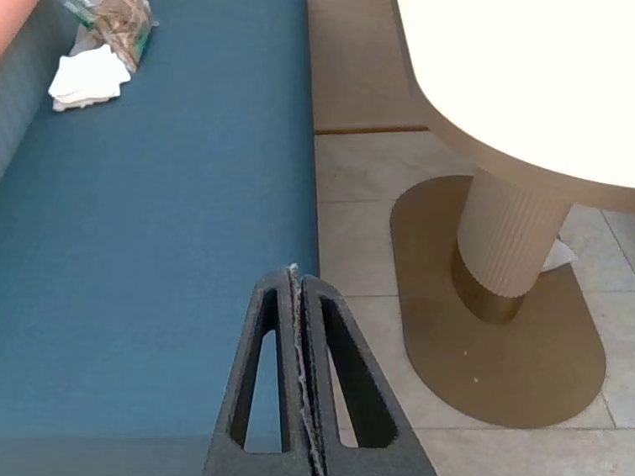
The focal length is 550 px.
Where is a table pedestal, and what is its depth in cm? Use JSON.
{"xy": [504, 347], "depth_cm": 106.2}
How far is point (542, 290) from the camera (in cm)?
113.7
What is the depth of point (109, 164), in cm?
83.6
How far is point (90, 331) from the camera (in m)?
0.632
